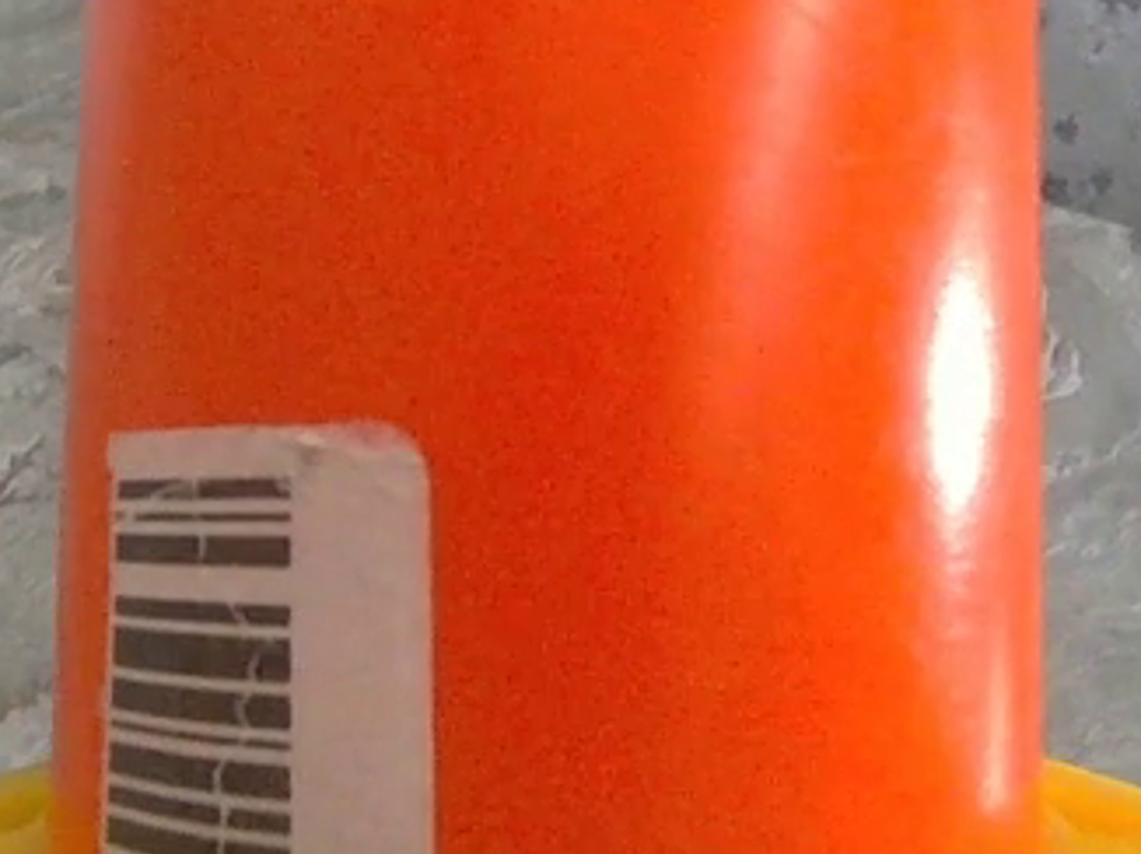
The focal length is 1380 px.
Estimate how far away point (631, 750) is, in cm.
5.4
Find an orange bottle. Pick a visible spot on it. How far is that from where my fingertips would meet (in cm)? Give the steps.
Where the fingertips would meet: pixel (536, 830), depth ≈ 9.3 cm
Orange bottle: pixel (551, 607), depth ≈ 5.4 cm
Forward = object depth - fingertip depth = 5.4 - 9.3 = -3.9 cm
Right of the fingertips ≈ 0.0 cm
Down from the fingertips ≈ -2.3 cm
Total distance = √(forward² + right² + down²) = √((-3.9)² + 0.0² + (-2.3)²) = 4.5 cm
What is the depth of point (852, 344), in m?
0.058
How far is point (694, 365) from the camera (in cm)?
5.6
